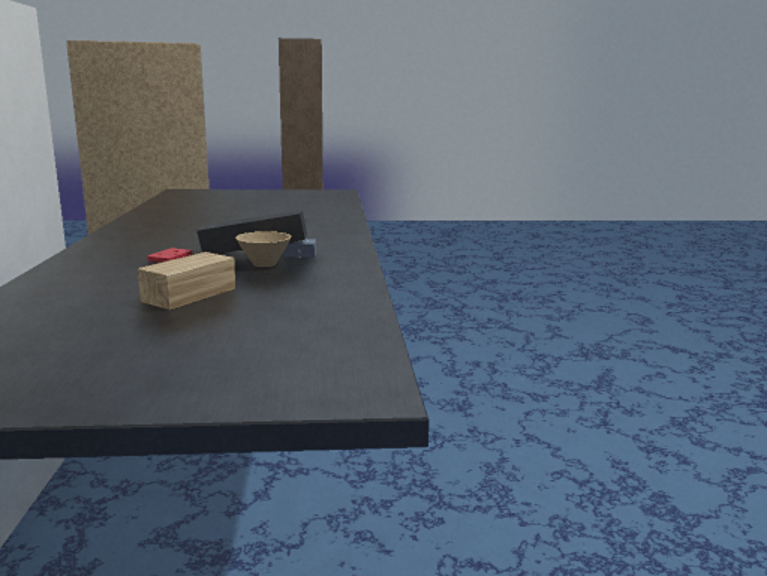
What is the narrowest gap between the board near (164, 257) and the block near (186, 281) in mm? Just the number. 148
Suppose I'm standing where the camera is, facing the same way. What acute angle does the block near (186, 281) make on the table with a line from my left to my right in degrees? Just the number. 57
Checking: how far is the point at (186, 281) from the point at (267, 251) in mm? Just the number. 200
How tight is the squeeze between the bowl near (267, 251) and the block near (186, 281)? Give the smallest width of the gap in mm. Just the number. 88
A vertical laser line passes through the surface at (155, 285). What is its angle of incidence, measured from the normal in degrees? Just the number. 90
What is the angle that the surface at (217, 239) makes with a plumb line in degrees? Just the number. 0
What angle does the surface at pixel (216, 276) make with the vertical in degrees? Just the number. 0
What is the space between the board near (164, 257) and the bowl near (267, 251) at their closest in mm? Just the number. 112
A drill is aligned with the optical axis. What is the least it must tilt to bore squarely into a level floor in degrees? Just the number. 74
